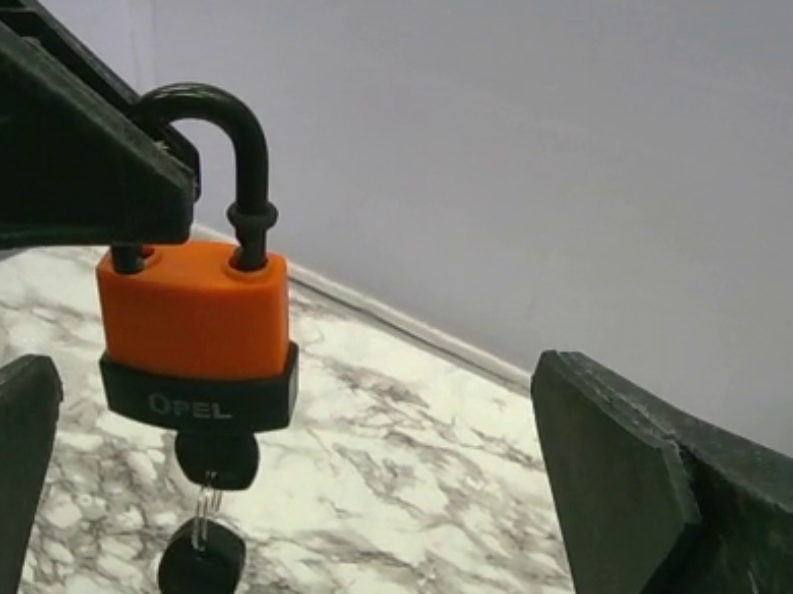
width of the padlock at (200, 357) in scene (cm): 4
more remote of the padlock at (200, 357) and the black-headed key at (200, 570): black-headed key
